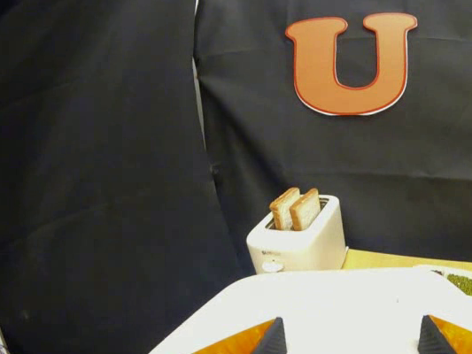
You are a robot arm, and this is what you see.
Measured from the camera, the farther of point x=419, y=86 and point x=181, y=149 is point x=181, y=149.
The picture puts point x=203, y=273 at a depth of 77.1 centimeters.
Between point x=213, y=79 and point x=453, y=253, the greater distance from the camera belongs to point x=213, y=79.
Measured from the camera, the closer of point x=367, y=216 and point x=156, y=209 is point x=367, y=216.
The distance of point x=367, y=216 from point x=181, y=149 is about 49.5 centimeters.
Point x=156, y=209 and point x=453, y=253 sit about 74.3 centimeters from each other.
